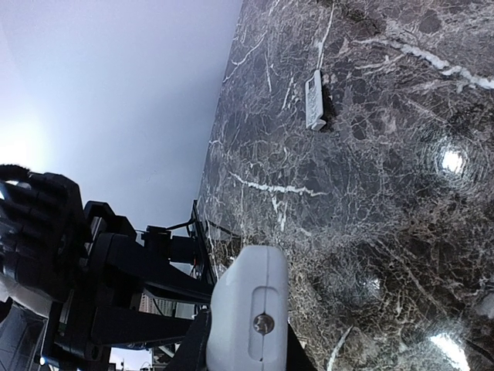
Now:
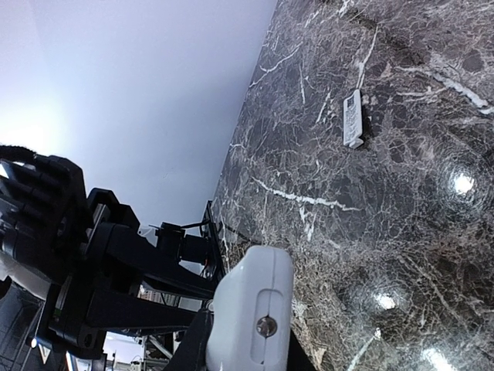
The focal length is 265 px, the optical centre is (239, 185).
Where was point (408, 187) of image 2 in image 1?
[373, 164]
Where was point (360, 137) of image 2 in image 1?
[321, 118]
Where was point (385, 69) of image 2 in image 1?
[343, 45]
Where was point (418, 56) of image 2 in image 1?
[374, 26]
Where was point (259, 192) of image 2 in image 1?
[236, 186]
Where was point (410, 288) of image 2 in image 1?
[382, 273]
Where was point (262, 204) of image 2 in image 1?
[239, 198]
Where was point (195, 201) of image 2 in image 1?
[179, 201]
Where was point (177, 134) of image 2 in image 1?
[156, 137]
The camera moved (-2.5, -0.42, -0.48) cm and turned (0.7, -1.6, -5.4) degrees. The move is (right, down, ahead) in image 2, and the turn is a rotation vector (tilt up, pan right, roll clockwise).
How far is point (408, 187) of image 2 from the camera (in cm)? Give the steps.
Same point in image 1: (373, 164)
Lens distortion: too large to triangulate
Estimated depth ≈ 15.0 cm
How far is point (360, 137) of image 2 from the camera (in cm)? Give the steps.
Same point in image 1: (321, 118)
Lens distortion: too large to triangulate
Estimated depth ≈ 21.0 cm
